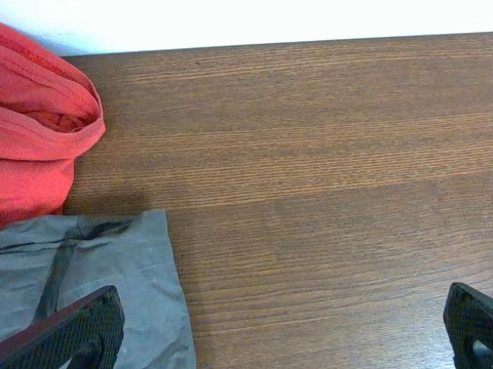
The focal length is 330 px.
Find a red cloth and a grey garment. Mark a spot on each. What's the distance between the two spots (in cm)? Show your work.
Red cloth: at (29, 101), depth ~ 25.5 cm
Grey garment: at (33, 265), depth ~ 23.4 cm
Gap in the image plane ~ 12.3 cm
Depth gap = 25.5 - 23.4 = 2.1 cm
Straight-line distance = sqrt(gap in the image plane**2 + depth gap**2) = sqrt(12.3**2 + 2.1**2) = 12.5 cm
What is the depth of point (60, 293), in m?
0.221
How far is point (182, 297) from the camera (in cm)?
25.3
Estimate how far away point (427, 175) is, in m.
0.312
